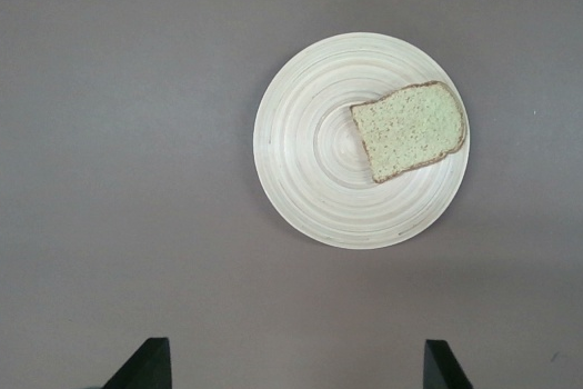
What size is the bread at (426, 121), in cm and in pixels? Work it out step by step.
Actual size ≈ 14.5 cm
Edge pixels: (363, 145), (462, 109)
Size in pixels = √((462 - 363)² + (145 - 109)²) = 105 px
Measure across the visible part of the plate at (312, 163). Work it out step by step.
Actual size ≈ 30.5 cm
Edge pixels: (361, 32), (361, 248)
Size in pixels = 248 - 32 = 216 px
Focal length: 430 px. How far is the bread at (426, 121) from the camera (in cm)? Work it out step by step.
Distance = focal length × actual size / size in pixels = 430 × 14.5 / 105 = 59.4 cm
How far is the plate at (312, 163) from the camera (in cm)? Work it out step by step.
Distance = focal length × actual size / size in pixels = 430 × 30.5 / 216 = 60.7 cm
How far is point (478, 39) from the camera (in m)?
0.625
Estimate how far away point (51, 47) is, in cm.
63.3
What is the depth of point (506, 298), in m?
0.662
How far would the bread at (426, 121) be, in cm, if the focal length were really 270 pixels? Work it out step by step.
Distance = focal length × actual size / size in pixels = 270 × 14.5 / 105 = 37.3 cm
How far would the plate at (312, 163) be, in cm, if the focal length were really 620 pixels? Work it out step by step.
Distance = focal length × actual size / size in pixels = 620 × 30.5 / 216 = 87.5 cm
